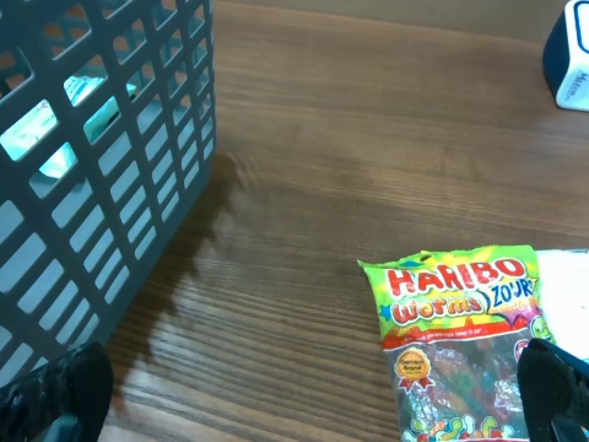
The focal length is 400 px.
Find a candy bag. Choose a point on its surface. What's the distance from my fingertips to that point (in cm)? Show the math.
Where the fingertips would meet: at (313, 362), depth ≈ 9.5 cm
Candy bag: at (461, 321), depth ≈ 28.2 cm
Forward = object depth - fingertip depth = 28.2 - 9.5 = 18.7 cm
Right of the fingertips ≈ 10.4 cm
Down from the fingertips ≈ 3.7 cm
Total distance = √(forward² + right² + down²) = √(18.7² + 10.4² + 3.7²) = 21.7 cm
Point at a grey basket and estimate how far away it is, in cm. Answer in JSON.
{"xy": [12, 290], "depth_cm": 17.0}
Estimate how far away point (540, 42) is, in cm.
60.7
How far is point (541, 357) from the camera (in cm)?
8.4
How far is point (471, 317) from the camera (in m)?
0.283
